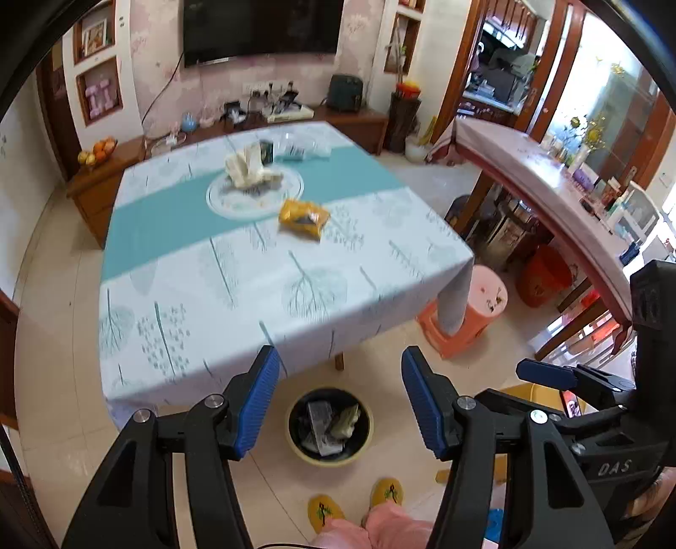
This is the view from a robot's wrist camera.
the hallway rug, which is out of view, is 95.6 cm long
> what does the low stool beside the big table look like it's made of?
plastic, by the look of it
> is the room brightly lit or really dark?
brightly lit
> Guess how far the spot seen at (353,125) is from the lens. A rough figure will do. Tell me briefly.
Approximately 1.67 metres.
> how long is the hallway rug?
the hallway rug is 95.6 cm long.
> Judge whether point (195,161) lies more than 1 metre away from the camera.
no
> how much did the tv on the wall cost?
can't tell from a photo
